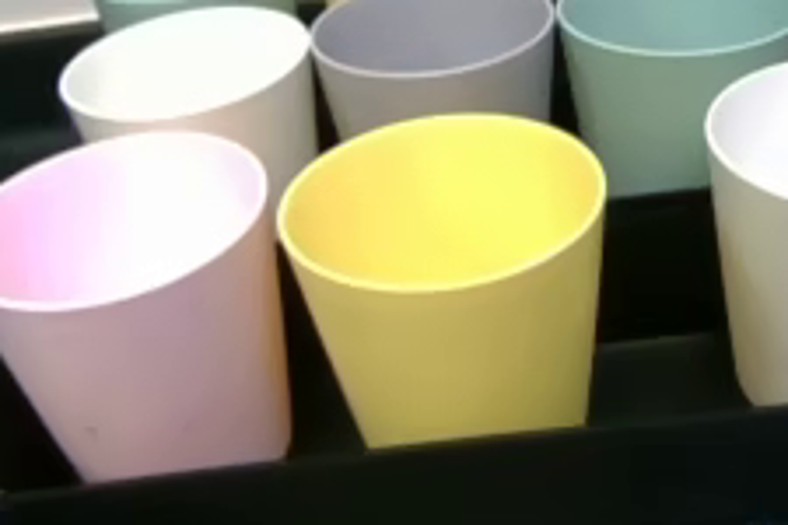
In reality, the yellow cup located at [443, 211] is 65 millimetres wide.
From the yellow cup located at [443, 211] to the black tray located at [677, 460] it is 89 millimetres.
